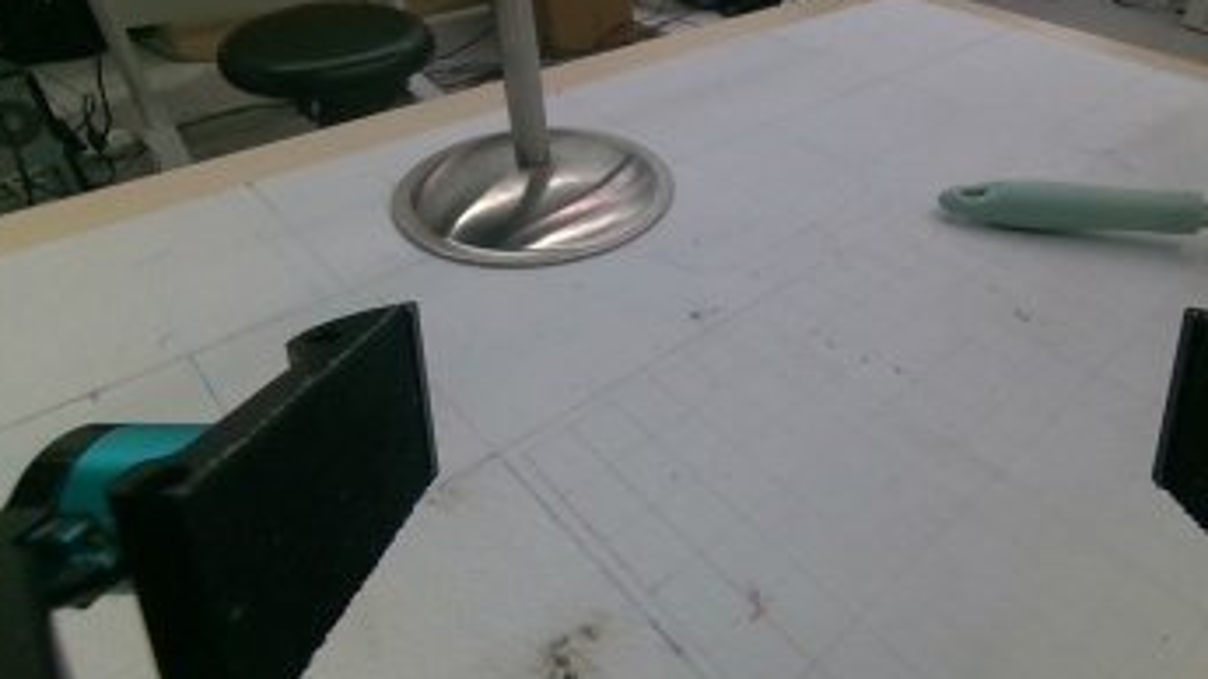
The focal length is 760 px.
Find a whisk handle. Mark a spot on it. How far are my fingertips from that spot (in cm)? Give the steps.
Where the fingertips would meet: pixel (782, 344), depth ≈ 11.4 cm
Whisk handle: pixel (1073, 204), depth ≈ 38.4 cm
Ahead = object depth − fingertip depth = 38.4 − 11.4 = 27.0 cm
Right of the fingertips ≈ 17.0 cm
Down from the fingertips ≈ -5.3 cm
Straight-line distance = √(ahead² + right² + down²) = √(27.0² + 17.0² + (-5.3)²) = 32.3 cm
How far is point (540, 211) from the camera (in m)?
0.387
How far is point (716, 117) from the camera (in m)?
0.501
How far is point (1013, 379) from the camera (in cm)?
30.8
